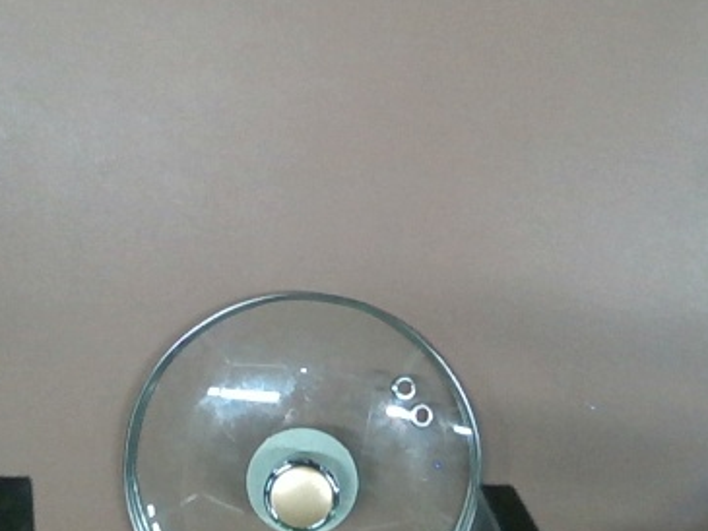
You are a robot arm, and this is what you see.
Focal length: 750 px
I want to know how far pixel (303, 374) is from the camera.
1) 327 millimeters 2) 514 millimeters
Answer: 2)
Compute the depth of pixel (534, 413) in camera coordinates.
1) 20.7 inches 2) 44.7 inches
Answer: 1)
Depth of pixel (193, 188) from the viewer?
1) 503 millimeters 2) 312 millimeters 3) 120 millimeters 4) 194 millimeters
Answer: 1)
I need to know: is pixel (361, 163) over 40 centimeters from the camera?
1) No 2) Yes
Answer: 2)
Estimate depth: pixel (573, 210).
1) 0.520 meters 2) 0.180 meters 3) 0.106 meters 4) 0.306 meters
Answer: 1)
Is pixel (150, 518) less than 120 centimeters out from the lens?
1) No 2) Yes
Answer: 2)
